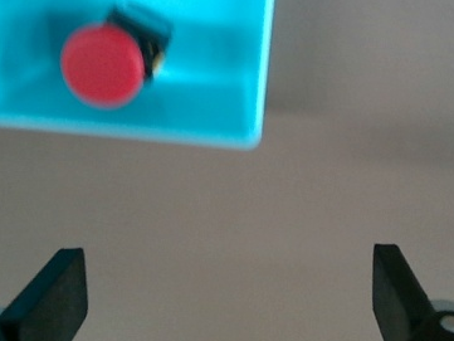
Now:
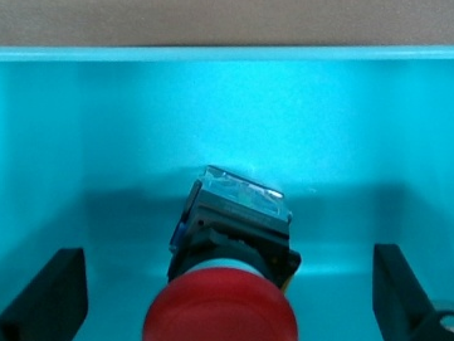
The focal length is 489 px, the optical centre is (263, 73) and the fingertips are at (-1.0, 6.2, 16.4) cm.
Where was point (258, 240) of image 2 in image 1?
[140, 32]
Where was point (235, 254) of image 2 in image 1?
[118, 29]
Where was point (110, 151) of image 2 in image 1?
out of view
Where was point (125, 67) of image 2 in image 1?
out of view
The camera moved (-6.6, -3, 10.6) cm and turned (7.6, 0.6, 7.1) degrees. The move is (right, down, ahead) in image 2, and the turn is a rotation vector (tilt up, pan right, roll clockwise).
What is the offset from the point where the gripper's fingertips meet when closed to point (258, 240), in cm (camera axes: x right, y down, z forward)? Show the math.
Same point in image 1: (140, 32)
Lens distortion: small
Without the rotation = (140, 32) rotated by (-7.6, -0.6, -7.1) degrees = (134, 113)
Parallax in y = 113 - 240 = -127 px
Pixels from centre = 113 - 73 = 40 px
Depth = (focal length * move down - pixels from centre * move ahead) / parallax = (489 * (-3) - 40 * 10.6) / (-127) = (-1467 - 424) / (-127) = -1891 / (-127) = 14.9 cm
Right of the camera = (x - centre x) * depth / focal length = (258 - 263) * 14.9 / 489 = -0.2 cm
Down from the camera = (y - centre y) * depth / focal length = (240 - 73) * 14.9 / 489 = 5.1 cm
From the fingertips = (right, down, depth) - fingertips = (-0.2, 5.1, 14.9) - (-1.0, 6.2, 16.4) = (0.8, -1.1, -1.5) cm
Between the fingers? maybe
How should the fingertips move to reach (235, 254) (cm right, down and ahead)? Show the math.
Same point in image 1: (118, 29)
Lens distortion: small
Without the rotation = (118, 29) rotated by (-7.6, -0.6, -7.1) degrees = (112, 112)
Parallax in y = 112 - 254 = -142 px
Pixels from centre = 112 - 73 = 39 px
Depth = (focal length * move down - pixels from centre * move ahead) / parallax = (489 * (-3) - 39 * 10.6) / (-142) = (-1467 - 413.4) / (-142) = -1880.4 / (-142) = 13.2 cm
Right of the camera = (x - centre x) * depth / focal length = (235 - 263) * 13.2 / 489 = -0.8 cm
Down from the camera = (y - centre y) * depth / focal length = (254 - 73) * 13.2 / 489 = 4.9 cm
From the fingertips = (right, down, depth) - fingertips = (-0.8, 4.9, 13.2) - (-1.0, 6.2, 16.4) = (0.2, -1.3, -3.2) cm
Between the fingers? maybe
